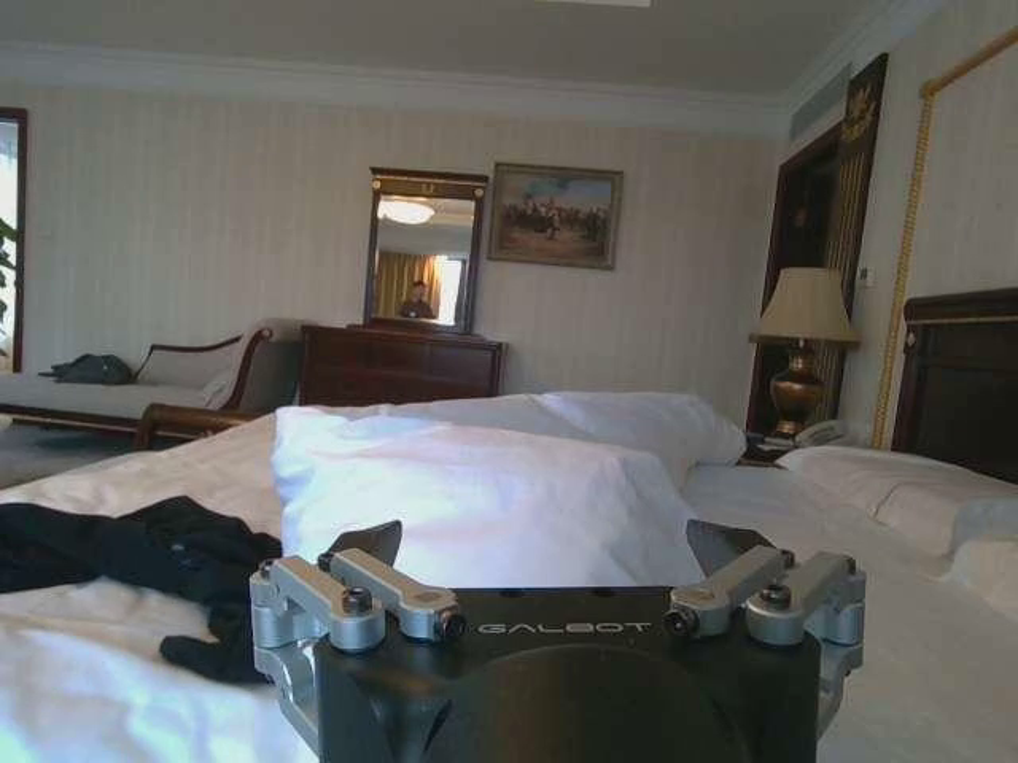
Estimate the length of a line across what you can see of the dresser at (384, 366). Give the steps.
True span ≈ 111.7 cm
Endpoints: (303, 366), (501, 366)
Span in pixels = 501 − 303 = 198 px
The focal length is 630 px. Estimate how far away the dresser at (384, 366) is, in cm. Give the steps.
Distance = focal length × true span / span in pixels = 630 × 111.7 / 198 = 355.4 cm
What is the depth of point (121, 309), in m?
3.976
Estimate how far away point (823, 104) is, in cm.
313.2
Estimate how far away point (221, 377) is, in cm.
343.1
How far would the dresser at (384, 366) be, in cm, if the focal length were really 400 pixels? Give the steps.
Distance = focal length × true span / span in pixels = 400 × 111.7 / 198 = 225.7 cm
